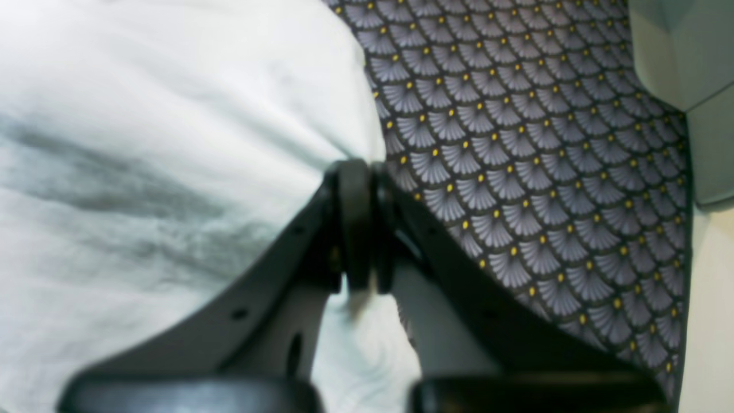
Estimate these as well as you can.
distance from the surface at (x=589, y=306) to the surface at (x=589, y=293)?
Answer: 9 mm
i need the depth for the surface at (x=21, y=280)
Answer: 151 mm
Okay, the surface at (x=589, y=293) versus the surface at (x=106, y=284): which one's closer to the camera?
Answer: the surface at (x=106, y=284)
Camera-to-surface at (x=381, y=356) range?
Answer: 161 mm
Can you estimate how far the surface at (x=106, y=284) is from the surface at (x=381, y=356)?
Answer: 145 mm
Where along the depth axis is the surface at (x=589, y=306), counting from the camera?
Answer: 214 mm
Estimate the distance from the camera to the surface at (x=398, y=369).
Answer: 161 mm
What's the camera's distance to the surface at (x=452, y=178)?
Answer: 222 mm
